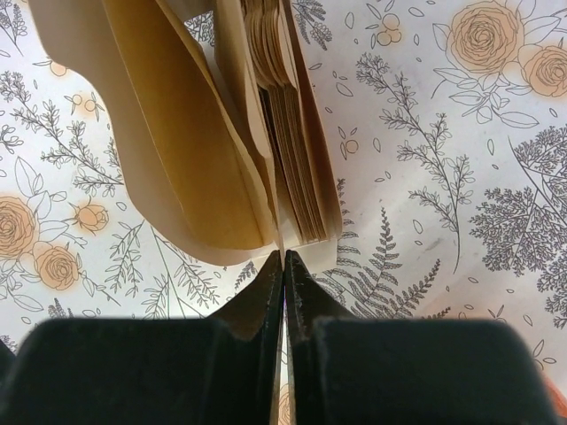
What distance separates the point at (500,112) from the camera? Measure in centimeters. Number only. 19.0
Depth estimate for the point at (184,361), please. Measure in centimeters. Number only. 3.1
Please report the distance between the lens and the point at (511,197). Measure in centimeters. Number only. 19.2
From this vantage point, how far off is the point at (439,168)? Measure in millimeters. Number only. 194
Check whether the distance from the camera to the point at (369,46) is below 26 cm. Yes
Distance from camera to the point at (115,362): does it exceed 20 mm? Yes
